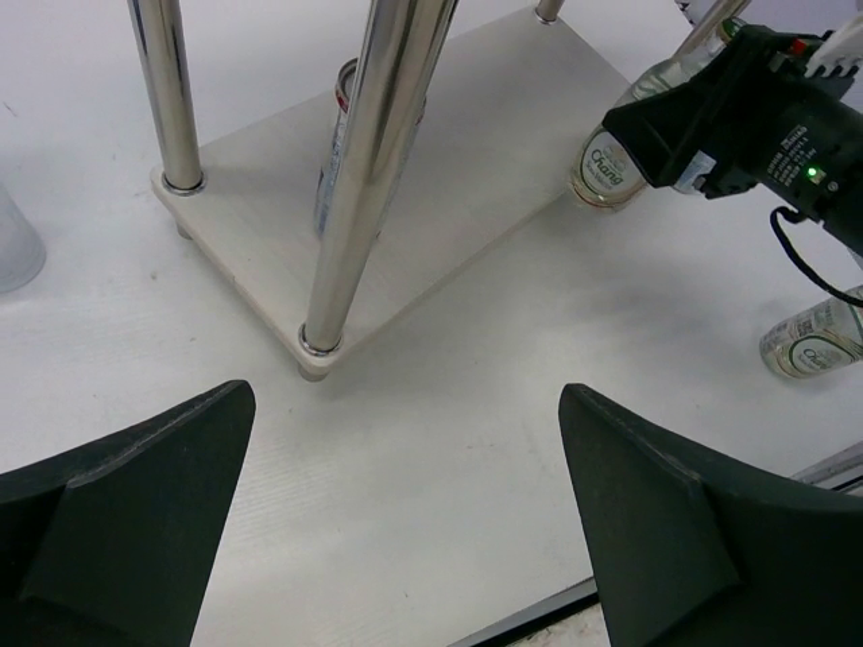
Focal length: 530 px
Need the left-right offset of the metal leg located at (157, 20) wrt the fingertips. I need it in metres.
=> 0.131 m to the left.
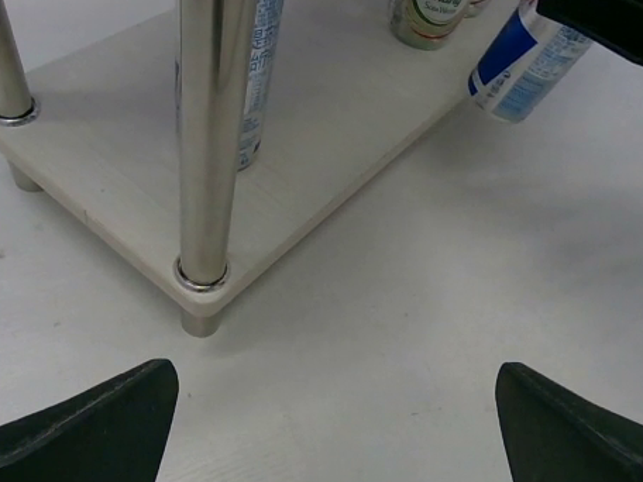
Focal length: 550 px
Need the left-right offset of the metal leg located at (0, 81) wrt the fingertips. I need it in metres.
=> 0.181 m to the left.
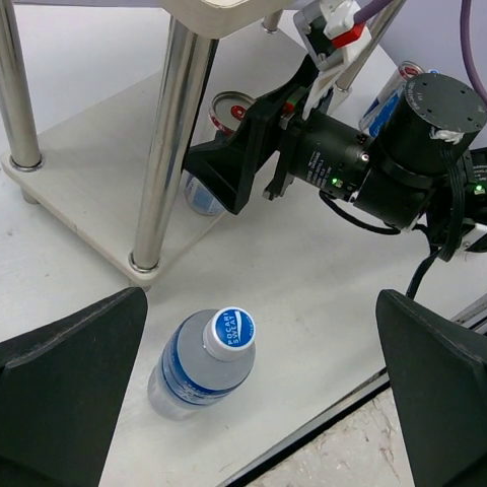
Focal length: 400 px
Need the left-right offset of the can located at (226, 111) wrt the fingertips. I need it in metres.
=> 0.039 m to the left.
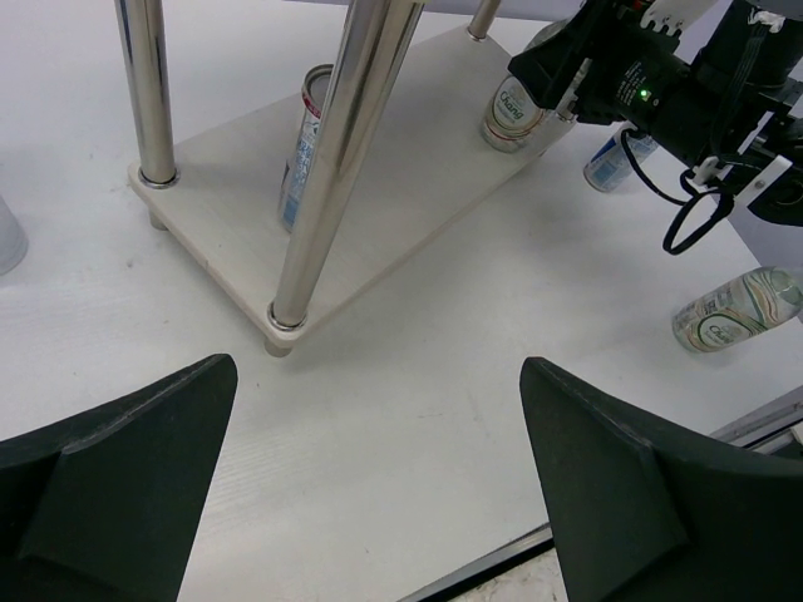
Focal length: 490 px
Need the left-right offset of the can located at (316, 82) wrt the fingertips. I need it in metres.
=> 0.047 m to the left.
